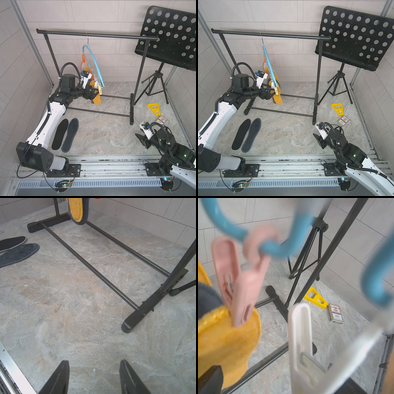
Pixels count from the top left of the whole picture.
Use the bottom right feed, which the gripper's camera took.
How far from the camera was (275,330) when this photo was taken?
48.5 centimetres

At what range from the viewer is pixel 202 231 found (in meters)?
0.37

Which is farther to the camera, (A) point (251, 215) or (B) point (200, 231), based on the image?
(A) point (251, 215)

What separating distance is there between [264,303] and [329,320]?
305 millimetres

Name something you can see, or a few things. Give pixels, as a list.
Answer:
- pink clip (241, 293)
- white clip (300, 355)

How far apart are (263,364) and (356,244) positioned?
0.66 metres

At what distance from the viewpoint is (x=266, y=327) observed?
0.48 meters

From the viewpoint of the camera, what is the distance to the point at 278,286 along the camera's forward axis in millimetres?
623

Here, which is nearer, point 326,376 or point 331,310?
point 326,376

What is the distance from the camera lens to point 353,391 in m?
0.07

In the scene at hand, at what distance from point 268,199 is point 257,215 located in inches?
2.65

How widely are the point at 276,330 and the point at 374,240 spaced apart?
0.58 m

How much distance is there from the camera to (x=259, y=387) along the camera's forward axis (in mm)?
363

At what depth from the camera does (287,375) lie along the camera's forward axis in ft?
1.37

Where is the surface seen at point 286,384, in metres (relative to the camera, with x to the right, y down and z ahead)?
(-0.032, 0.252, 0.401)

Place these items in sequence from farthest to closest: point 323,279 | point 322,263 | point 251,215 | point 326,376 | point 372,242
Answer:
1. point 323,279
2. point 372,242
3. point 251,215
4. point 322,263
5. point 326,376

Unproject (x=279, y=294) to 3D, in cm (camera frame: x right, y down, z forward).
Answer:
(-8.1, -0.7, 59.8)

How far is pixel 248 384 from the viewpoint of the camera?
355 mm
